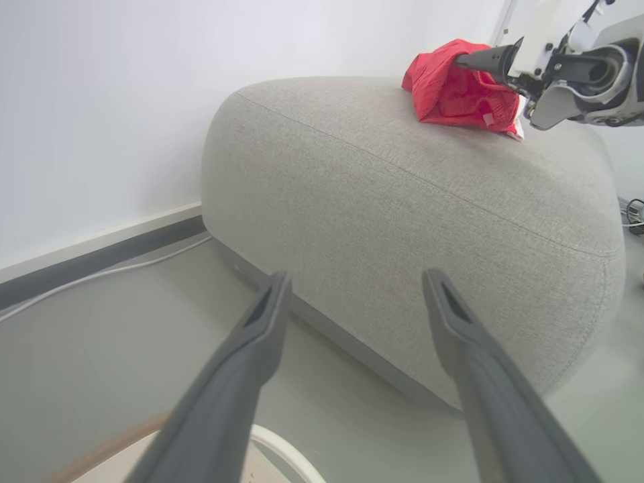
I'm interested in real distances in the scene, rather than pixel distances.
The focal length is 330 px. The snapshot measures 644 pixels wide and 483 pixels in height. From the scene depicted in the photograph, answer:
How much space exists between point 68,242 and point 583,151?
804 mm

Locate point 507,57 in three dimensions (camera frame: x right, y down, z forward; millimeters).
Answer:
(171, -171, 286)

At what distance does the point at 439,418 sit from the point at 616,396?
1.181ft

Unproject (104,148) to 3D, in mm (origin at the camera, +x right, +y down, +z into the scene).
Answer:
(-327, -140, 536)

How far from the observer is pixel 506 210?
11.40 inches

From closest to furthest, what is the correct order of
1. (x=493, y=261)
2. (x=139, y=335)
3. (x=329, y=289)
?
(x=493, y=261), (x=329, y=289), (x=139, y=335)

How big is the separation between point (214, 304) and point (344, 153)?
36.6 centimetres

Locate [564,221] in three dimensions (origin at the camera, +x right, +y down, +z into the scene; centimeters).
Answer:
(22.7, -1.9, 27.9)

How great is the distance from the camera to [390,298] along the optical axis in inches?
13.99

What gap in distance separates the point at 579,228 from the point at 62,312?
67.2 cm

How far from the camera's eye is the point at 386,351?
0.382 m

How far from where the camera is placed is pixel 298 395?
47.2 centimetres

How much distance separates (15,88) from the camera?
16.44 inches

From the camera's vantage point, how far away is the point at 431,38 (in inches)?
42.74

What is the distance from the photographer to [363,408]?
1.550 feet

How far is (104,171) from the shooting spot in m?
0.555

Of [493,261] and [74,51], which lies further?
[74,51]

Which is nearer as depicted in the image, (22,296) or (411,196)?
(411,196)

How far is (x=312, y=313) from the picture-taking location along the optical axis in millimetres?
454

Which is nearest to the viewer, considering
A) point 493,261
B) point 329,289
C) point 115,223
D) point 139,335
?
point 493,261

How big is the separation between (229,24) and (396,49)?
1.930ft

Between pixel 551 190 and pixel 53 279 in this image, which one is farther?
pixel 53 279

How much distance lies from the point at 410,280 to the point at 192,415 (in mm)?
294
